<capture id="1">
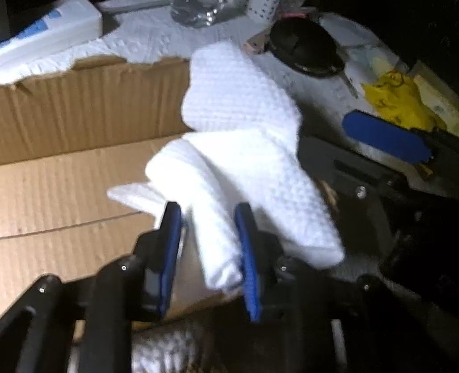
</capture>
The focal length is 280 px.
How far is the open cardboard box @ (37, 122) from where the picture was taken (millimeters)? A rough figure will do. 135 millimetres
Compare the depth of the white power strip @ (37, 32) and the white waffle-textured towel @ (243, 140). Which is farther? the white power strip
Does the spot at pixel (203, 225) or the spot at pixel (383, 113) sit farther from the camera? the spot at pixel (383, 113)
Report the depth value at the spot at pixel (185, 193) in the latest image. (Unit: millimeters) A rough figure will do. 133 millimetres
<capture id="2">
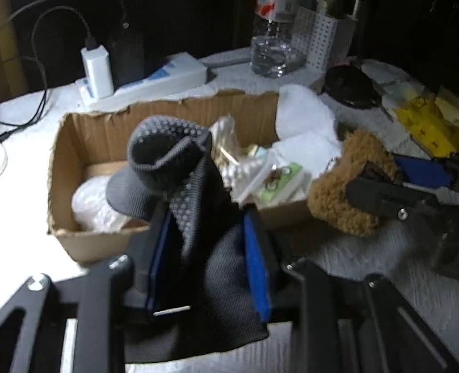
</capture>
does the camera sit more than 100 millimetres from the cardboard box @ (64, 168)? yes
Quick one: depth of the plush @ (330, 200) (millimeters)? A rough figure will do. 152 millimetres
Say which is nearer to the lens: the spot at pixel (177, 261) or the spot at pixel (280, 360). the spot at pixel (177, 261)
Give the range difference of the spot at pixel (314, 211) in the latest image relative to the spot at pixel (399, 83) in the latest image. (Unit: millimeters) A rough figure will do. -261 millimetres
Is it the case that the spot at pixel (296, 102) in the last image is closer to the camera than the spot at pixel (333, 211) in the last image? no
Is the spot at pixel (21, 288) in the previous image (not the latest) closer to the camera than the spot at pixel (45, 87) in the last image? yes
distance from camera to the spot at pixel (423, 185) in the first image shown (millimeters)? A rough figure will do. 285 millimetres
